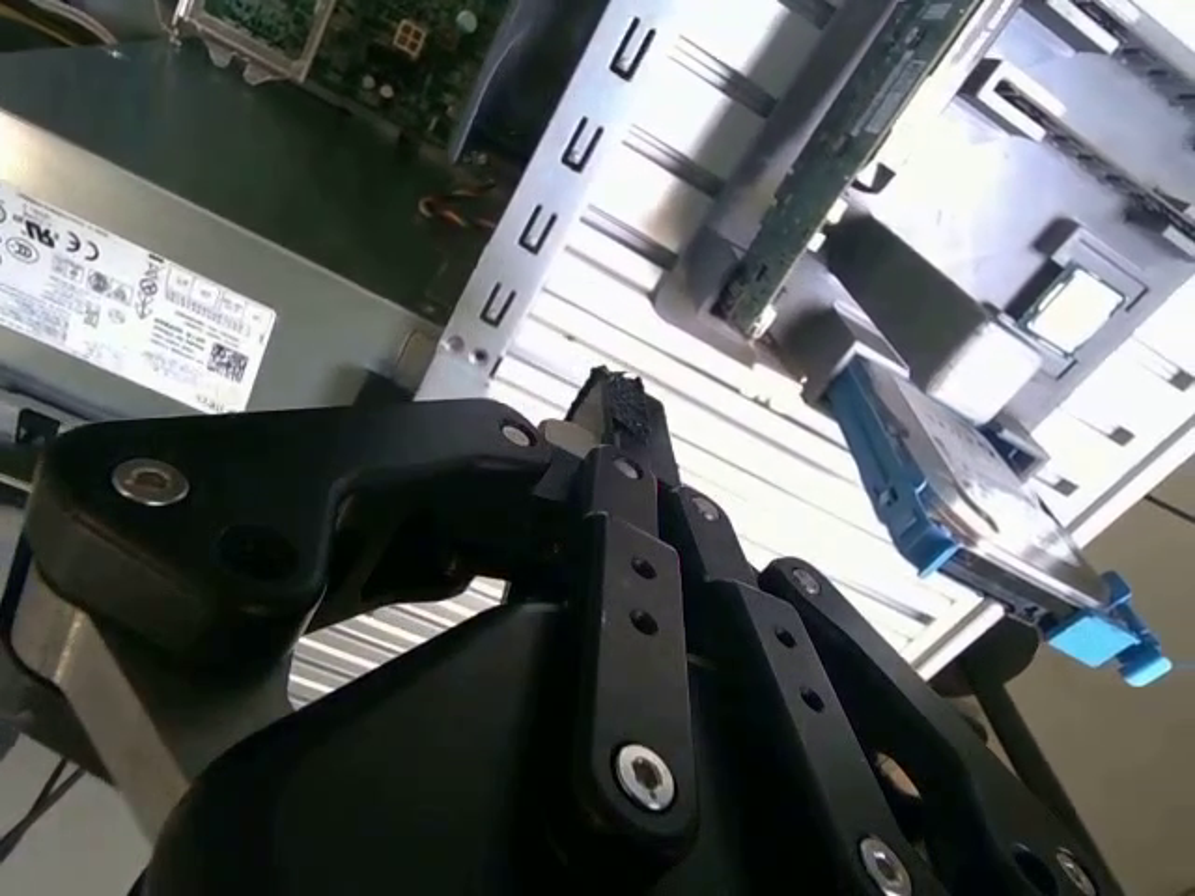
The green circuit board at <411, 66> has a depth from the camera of 11.7 inches.
